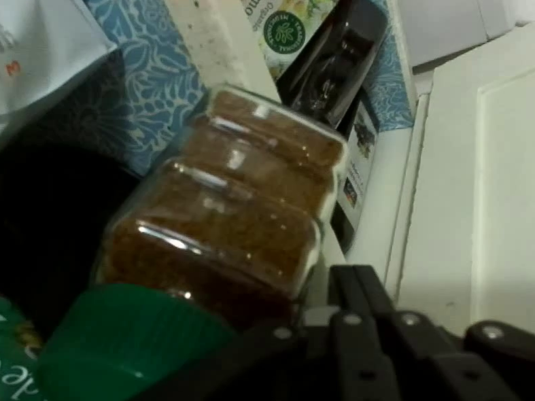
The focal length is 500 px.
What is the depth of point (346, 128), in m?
0.444
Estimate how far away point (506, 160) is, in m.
0.337
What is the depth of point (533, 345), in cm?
11.5
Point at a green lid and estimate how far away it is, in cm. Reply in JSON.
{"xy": [132, 332], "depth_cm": 12.5}
